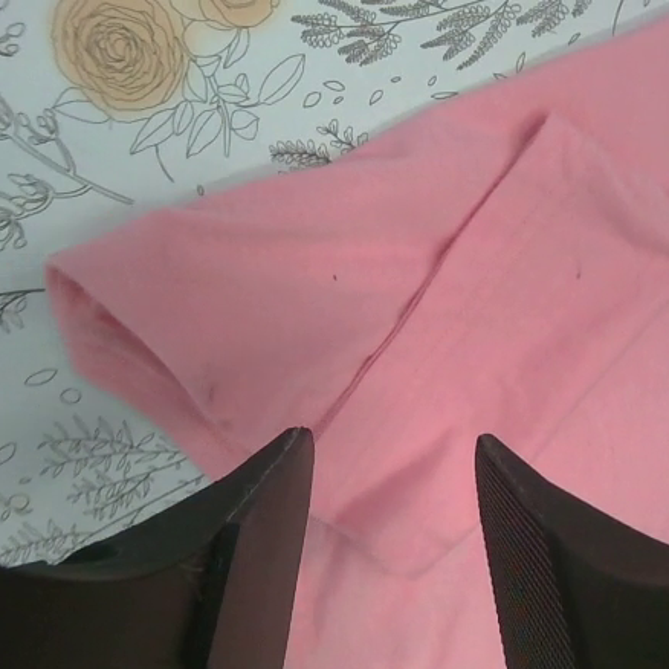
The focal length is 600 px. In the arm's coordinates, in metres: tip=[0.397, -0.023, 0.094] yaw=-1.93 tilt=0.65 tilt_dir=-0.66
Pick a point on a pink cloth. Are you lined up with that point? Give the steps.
Pink cloth: at (614, 260)
Where the gripper would land if lowered vertically: (345, 366)
Error right in the picture ≈ 0.104 m
Error up in the picture ≈ 0.038 m
Picture right, in the arm's axes = (cos(yaw), sin(yaw)) = (cos(-1.93), sin(-1.93)) = (-0.352, -0.936)
Picture up, in the arm's axes = (-sin(yaw), cos(yaw)) = (0.936, -0.352)
Move = error right · picture right + error up · picture up = 0.104 · (-0.352, -0.936) + 0.038 · (0.936, -0.352) = (-0.001, -0.111) m
Goal = tip + move = (0.397, -0.023) + (-0.001, -0.111) = (0.396, -0.134) m
Distance to move = √((-0.001)² + (-0.111)²) = 0.111 m
Lined up (within 0.02 m)? 0.111 ≥ 0.02, so no
